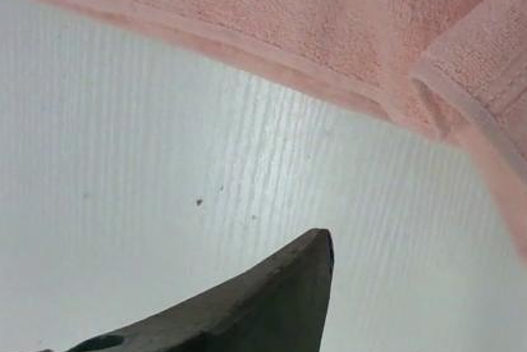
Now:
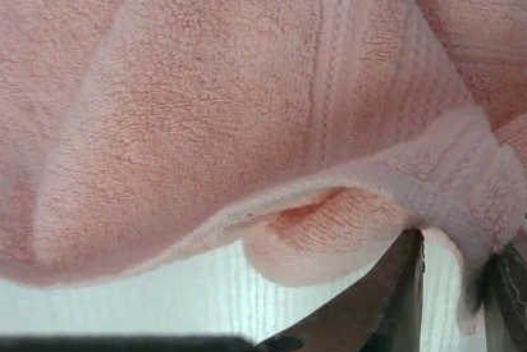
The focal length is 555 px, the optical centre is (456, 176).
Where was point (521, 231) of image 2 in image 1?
moved
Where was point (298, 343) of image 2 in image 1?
on the gripper
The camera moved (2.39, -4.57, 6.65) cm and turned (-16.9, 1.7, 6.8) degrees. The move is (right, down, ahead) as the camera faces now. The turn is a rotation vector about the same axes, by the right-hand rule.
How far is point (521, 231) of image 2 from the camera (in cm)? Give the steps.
In image 1: it moved, so can't triangulate
Depth by eye ≈ 15.2 cm
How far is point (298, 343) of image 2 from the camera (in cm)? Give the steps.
In image 1: it moves with the camera, so can't triangulate
Depth by eye ≈ 7.4 cm
